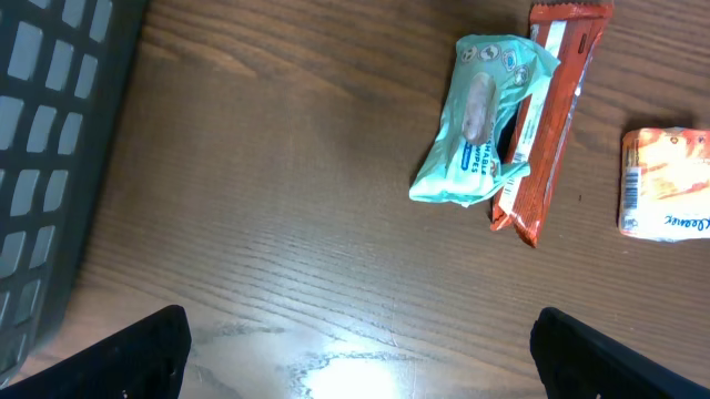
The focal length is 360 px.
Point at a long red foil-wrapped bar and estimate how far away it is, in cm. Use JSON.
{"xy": [551, 123], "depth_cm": 23.2}
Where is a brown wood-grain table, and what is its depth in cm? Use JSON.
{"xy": [256, 200], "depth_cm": 27.1}
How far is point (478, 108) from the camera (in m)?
0.226
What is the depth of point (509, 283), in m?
0.273
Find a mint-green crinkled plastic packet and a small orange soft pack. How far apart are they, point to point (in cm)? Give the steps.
Mint-green crinkled plastic packet: pixel (479, 123), depth ≈ 22.6 cm
Small orange soft pack: pixel (666, 183), depth ≈ 24.2 cm
Gap across the image ≈ 13.8 cm
Depth gap = 24.2 − 22.6 = 1.6 cm
Total distance = √(gap across the image² + depth gap²) = √(13.8² + 1.6²) = 13.9 cm
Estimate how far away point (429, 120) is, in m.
0.267
